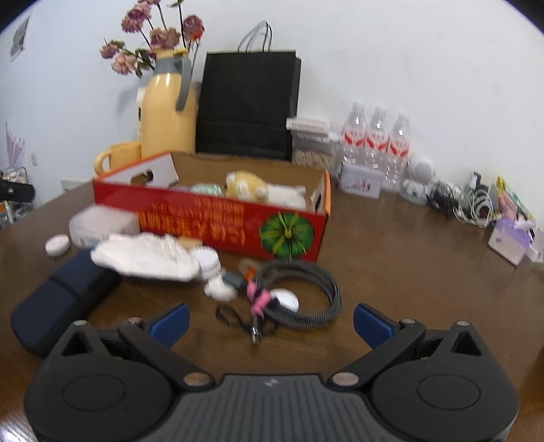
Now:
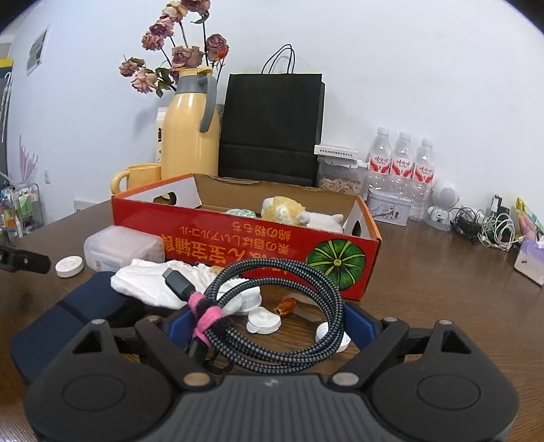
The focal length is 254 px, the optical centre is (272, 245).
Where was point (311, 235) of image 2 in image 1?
[264, 209]
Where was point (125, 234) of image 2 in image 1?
[104, 213]
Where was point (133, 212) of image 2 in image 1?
[111, 192]
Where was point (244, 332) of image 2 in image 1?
[205, 297]
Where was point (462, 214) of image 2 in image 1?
[438, 189]
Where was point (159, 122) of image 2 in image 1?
[139, 102]
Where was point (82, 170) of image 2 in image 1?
[67, 150]
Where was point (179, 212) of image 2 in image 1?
[150, 192]
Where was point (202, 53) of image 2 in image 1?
[179, 34]
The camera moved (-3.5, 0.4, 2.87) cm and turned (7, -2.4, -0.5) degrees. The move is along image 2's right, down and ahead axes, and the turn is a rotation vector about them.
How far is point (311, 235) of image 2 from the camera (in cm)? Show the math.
Same point in image 1: (264, 209)
Lens distortion: small
Without the rotation = (264, 209) rotated by (-7, 2.4, 0.5) degrees = (275, 240)
Shift in x = 275 - 311 = -36 px
Pixels from centre = 275 - 272 = 3 px
Depth = (focal length · move right - pixels from centre · move ahead) / shift = (254 · (-3.5) - 3 · 2.87) / (-36) = (-889 - 8.61) / (-36) = -897.61 / (-36) = 24.9 cm
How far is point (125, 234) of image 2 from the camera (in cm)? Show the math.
Same point in image 1: (104, 213)
Lens distortion: too large to triangulate
Depth by eye ≈ 26.3 cm
